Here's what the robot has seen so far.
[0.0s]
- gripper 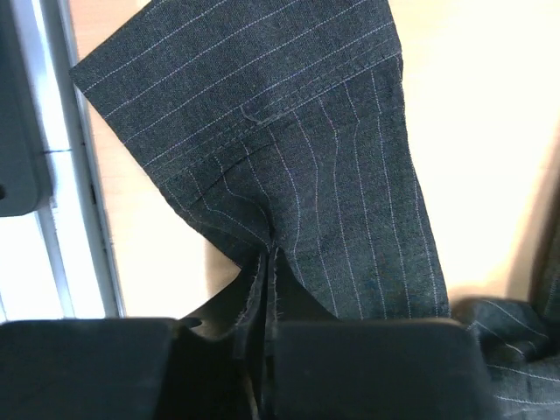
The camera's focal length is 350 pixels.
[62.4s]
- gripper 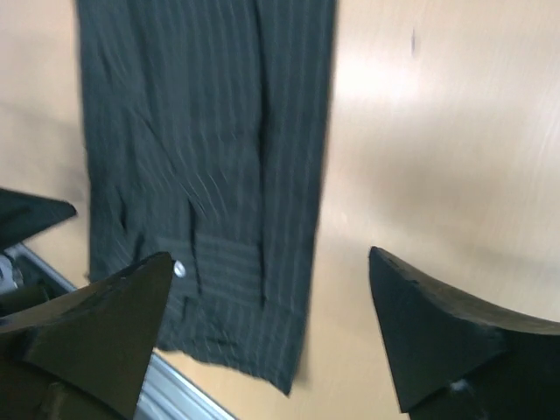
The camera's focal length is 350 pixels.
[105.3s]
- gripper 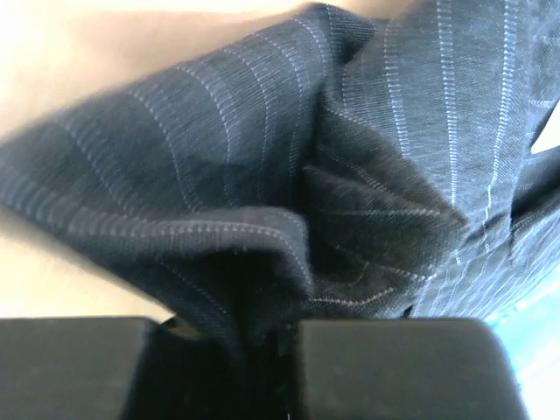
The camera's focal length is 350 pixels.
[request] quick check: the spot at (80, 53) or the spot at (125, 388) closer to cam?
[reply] the spot at (125, 388)
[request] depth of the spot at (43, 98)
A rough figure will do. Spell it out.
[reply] eight centimetres
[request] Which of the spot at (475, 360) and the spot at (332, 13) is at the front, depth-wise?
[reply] the spot at (475, 360)
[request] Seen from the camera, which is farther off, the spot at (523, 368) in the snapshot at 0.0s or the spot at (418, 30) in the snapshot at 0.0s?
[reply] the spot at (523, 368) in the snapshot at 0.0s
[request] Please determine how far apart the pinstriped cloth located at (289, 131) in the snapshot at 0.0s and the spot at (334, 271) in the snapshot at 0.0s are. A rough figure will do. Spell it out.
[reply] six centimetres
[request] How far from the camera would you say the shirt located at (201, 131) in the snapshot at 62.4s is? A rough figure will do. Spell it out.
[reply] twenty-seven centimetres
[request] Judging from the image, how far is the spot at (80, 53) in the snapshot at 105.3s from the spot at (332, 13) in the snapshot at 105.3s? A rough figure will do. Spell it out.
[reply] seven centimetres
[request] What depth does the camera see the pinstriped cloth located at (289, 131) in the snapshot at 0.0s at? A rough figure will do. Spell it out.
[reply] fourteen centimetres
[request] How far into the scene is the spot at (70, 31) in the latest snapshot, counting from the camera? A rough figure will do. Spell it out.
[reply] seven centimetres
